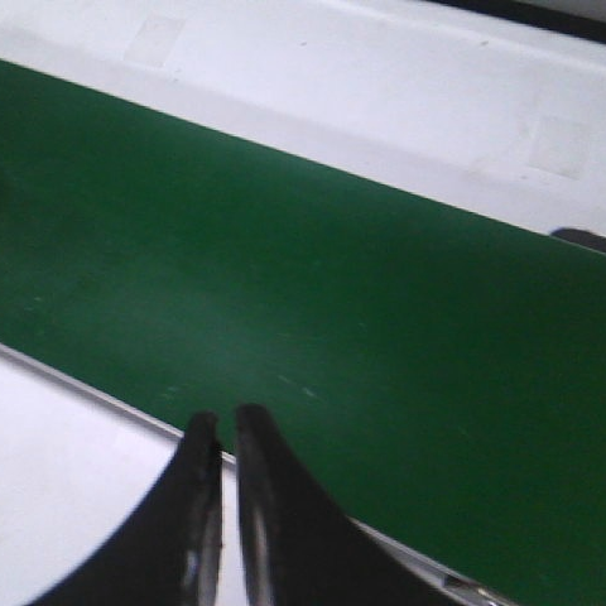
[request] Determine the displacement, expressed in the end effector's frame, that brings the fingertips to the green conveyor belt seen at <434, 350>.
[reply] Right by 8.7 centimetres, down by 4.7 centimetres, forward by 14.3 centimetres.
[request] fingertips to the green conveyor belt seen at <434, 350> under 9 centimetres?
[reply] No.
